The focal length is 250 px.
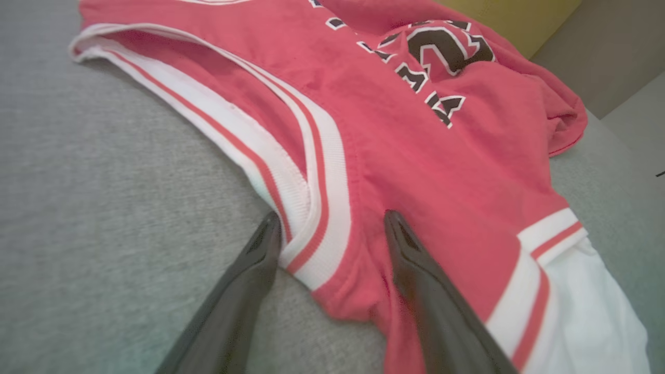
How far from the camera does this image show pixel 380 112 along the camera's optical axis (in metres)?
0.138

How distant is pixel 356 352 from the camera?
8.5 cm

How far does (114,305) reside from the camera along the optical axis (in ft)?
0.231

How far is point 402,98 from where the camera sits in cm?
13.8

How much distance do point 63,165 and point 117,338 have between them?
64mm

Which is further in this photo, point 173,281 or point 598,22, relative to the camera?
point 598,22

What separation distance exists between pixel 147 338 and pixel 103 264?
27mm

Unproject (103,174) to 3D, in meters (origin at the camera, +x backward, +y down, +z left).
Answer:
(-0.088, -0.008, 0.082)

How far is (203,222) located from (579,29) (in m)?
0.851

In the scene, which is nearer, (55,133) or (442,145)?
(55,133)

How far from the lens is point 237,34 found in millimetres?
153

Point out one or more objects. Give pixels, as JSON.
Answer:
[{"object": "red fabric", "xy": [441, 171]}]

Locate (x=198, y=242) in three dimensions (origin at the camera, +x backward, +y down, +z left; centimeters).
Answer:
(-8.7, 1.5, 4.7)

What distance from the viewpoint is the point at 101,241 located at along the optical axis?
0.077 m

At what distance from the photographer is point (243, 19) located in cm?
16.1

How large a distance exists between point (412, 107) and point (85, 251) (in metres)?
0.149

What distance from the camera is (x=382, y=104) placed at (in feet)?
0.453

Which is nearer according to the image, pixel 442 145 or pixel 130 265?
pixel 130 265
